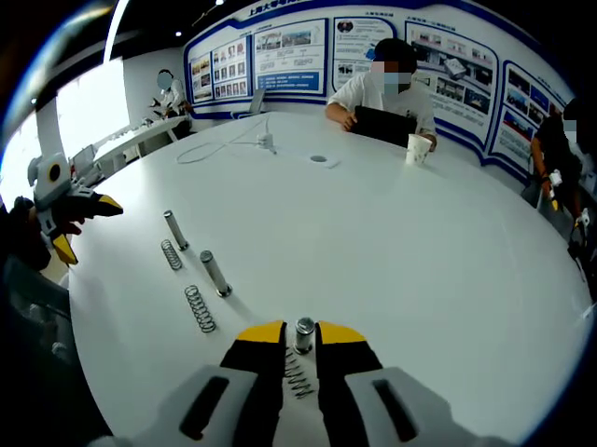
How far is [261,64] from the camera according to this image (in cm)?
196.2

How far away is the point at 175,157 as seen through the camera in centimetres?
50.7

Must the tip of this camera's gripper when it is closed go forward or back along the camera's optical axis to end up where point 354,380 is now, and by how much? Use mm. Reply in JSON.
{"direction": "back", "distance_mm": 73}

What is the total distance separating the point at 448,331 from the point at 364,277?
11.9cm

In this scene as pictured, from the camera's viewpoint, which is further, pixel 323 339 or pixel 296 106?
pixel 296 106

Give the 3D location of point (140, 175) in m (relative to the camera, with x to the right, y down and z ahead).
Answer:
(-0.494, -0.168, 0.434)

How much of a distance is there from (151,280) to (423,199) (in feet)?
1.53

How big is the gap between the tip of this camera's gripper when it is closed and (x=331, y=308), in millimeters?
59

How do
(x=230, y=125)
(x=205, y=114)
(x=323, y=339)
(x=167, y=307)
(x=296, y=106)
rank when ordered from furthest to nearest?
(x=205, y=114)
(x=296, y=106)
(x=230, y=125)
(x=167, y=307)
(x=323, y=339)

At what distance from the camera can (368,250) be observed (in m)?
0.23

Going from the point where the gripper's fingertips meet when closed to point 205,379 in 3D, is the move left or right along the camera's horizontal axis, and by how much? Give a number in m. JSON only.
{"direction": "left", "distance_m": 0.040}

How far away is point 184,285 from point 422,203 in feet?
1.32

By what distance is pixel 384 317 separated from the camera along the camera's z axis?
0.551 feet

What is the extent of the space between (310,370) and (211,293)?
0.12 m

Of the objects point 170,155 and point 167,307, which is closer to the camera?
point 167,307

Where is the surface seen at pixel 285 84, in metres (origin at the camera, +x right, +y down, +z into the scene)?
(-0.206, -1.871, 2.009)

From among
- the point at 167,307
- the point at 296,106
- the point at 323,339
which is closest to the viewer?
the point at 323,339

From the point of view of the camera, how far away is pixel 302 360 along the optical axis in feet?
0.46

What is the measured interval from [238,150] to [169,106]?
8.420 ft

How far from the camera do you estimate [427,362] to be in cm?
12.5

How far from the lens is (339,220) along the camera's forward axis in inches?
10.94

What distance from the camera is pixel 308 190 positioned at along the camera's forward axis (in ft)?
1.11

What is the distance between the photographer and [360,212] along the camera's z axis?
292mm

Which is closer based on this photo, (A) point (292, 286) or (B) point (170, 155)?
(A) point (292, 286)

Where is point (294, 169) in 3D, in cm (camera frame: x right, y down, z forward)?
(-1.6, -12.7, 40.0)

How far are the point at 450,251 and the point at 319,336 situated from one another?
25.3 centimetres

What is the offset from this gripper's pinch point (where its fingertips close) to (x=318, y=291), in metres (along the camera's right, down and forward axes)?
(0.013, 0.001, 0.066)
